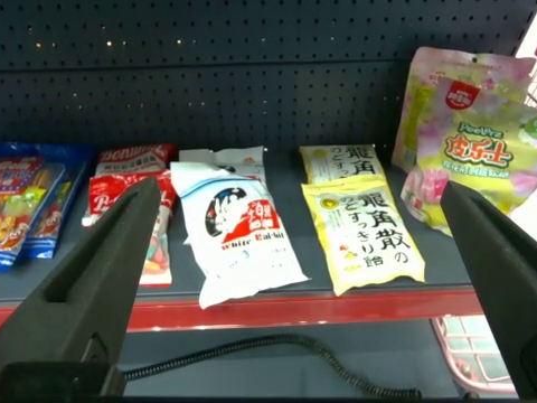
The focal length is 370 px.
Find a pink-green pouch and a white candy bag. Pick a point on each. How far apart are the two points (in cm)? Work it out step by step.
Pink-green pouch: pixel (473, 123), depth: about 45.5 cm
White candy bag: pixel (237, 224), depth: about 47.2 cm
Difference in the image plane: about 32.0 cm
Depth difference = 47.2 - 45.5 = 1.7 cm
Straight-line distance = sqrt(difference in the image plane^2 + depth difference^2) = sqrt(32.0^2 + 1.7^2) = 32.0 cm
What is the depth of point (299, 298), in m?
0.452
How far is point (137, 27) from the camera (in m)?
0.493
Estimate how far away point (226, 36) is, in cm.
50.7
